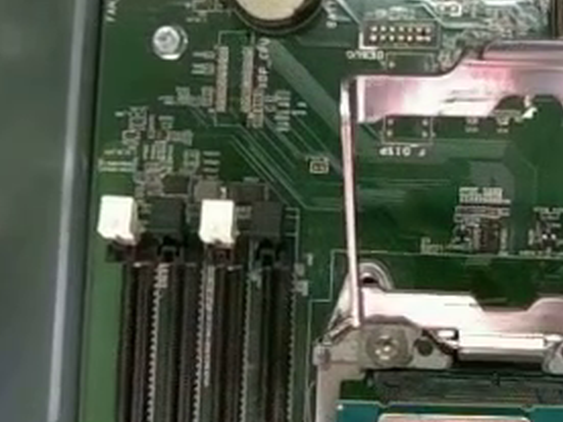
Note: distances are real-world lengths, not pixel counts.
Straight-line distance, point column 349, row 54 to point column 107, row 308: 8 cm.
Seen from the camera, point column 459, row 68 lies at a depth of 12 cm.
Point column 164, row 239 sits 17 cm from the camera.
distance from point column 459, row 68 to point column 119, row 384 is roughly 10 cm
